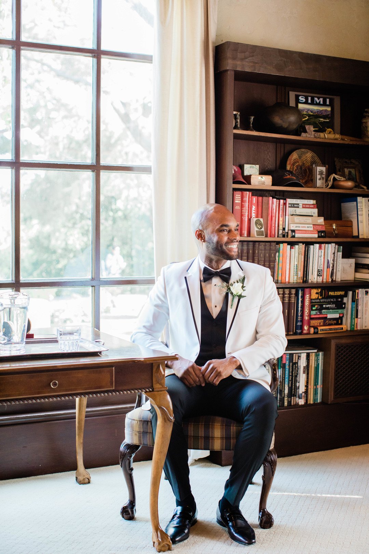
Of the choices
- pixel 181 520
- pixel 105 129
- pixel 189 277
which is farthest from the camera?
pixel 105 129

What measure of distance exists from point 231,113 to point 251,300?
1195mm

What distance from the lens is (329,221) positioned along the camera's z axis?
3.59 metres

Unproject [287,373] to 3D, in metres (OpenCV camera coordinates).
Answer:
(0.64, 0.60, 3.41)

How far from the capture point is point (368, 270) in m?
3.61

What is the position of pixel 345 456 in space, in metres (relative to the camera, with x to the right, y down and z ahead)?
(0.98, 1.09, 3.35)

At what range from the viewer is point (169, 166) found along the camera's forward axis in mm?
3184

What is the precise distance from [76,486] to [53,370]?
1156 millimetres

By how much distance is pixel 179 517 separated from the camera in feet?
7.55

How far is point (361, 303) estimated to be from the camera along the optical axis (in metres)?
3.62

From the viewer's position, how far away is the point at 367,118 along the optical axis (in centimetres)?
364

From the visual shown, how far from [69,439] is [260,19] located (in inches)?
111

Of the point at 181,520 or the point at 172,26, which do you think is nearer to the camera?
the point at 181,520

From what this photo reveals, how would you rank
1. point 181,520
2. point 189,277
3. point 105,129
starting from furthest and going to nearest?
1. point 105,129
2. point 189,277
3. point 181,520

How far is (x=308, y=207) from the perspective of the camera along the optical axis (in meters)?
3.47

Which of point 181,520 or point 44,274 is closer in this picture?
point 181,520

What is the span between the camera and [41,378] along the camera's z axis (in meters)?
1.94

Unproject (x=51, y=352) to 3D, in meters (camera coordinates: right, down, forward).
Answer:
(-0.50, 0.28, 2.07)

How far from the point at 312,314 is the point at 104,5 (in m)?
2.23

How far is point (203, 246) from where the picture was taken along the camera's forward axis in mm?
2768

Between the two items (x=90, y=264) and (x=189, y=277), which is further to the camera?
(x=90, y=264)

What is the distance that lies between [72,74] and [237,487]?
236 centimetres

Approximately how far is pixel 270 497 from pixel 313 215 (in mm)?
1707
